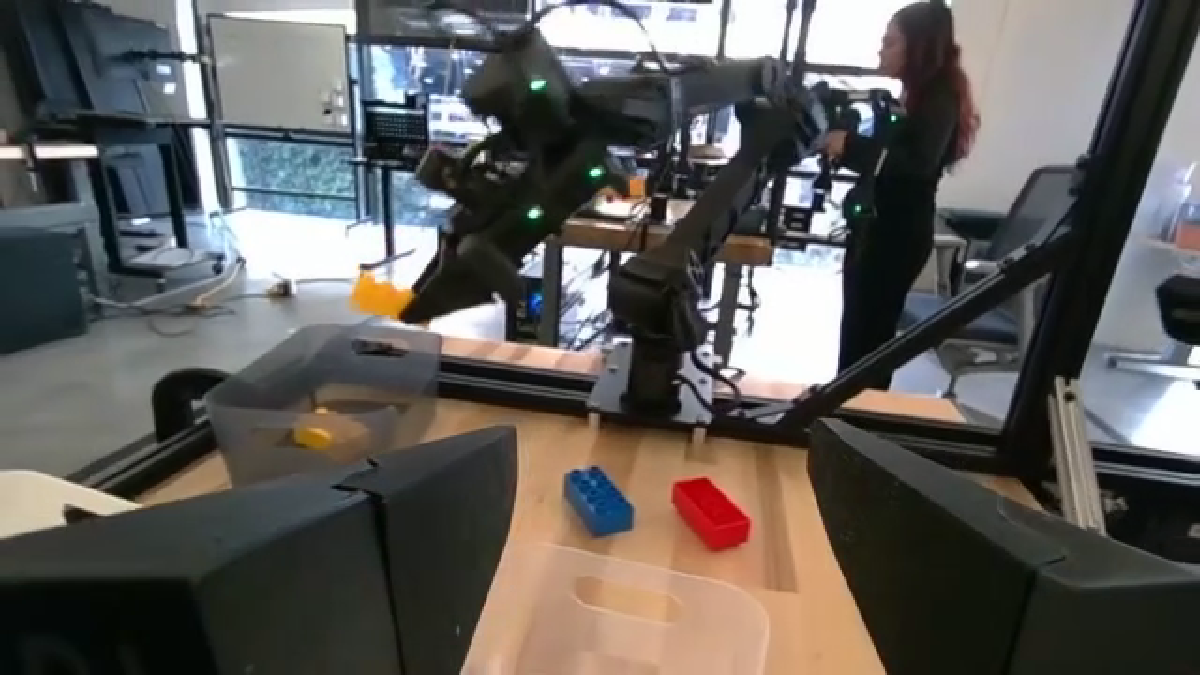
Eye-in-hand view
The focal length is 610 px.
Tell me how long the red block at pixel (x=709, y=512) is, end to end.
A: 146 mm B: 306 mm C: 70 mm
C
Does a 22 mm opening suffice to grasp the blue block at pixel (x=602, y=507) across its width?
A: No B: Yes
A
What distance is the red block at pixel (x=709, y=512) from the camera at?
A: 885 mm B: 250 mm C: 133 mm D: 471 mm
D
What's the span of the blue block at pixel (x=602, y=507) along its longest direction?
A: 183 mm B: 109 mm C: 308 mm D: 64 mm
D
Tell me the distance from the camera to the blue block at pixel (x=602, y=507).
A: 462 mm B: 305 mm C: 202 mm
A
